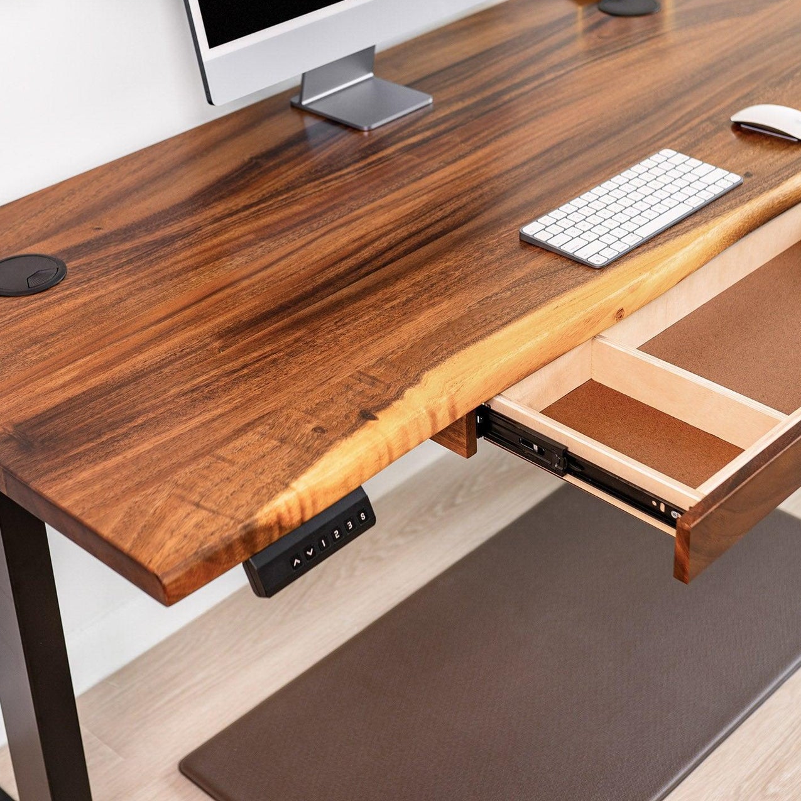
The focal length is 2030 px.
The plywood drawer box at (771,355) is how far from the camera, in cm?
226.2 centimetres
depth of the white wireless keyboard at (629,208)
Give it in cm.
222.9 centimetres
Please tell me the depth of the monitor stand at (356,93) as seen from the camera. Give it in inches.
98.5 inches
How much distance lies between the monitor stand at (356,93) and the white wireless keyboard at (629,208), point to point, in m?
0.446 metres
